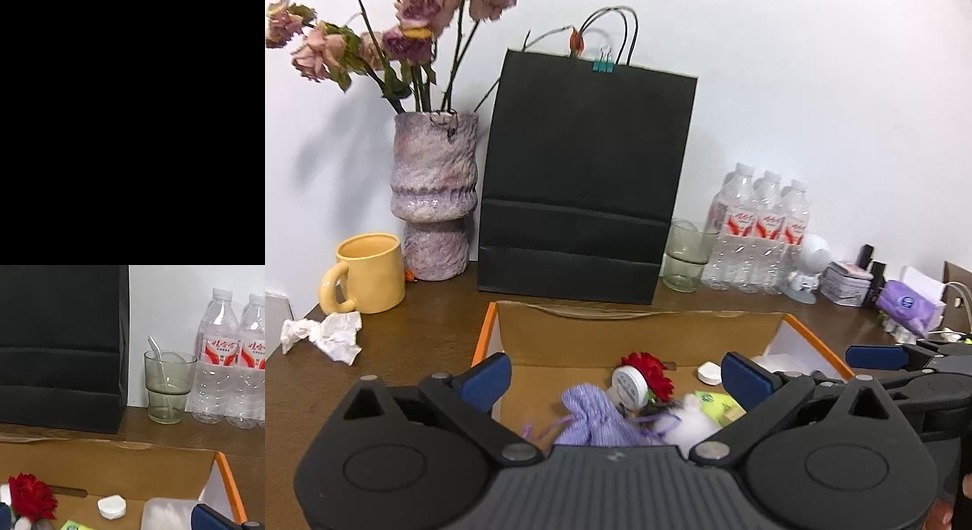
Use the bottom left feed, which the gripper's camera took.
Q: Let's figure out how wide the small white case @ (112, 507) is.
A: 1.1 inches
